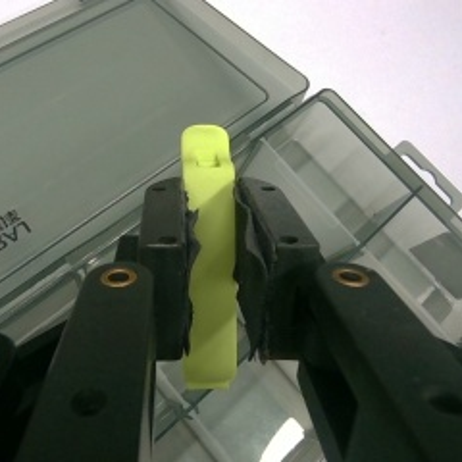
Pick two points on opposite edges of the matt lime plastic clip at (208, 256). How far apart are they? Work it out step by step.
Actual size: about 6.3 cm
Endpoints: (207, 125), (210, 387)
Size in the image = sqrt((210 - 207)^2 + (387 - 125)^2) = 262 px
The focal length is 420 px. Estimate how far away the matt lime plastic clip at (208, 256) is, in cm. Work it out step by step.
Distance = focal length * actual size / size in the image = 420 * 6.3 / 262 = 10.1 cm
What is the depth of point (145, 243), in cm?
7.8
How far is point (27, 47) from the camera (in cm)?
22.7
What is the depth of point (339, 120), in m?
0.205
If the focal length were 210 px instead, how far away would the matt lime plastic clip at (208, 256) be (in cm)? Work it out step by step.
Distance = focal length * actual size / size in the image = 210 * 6.3 / 262 = 5.0 cm
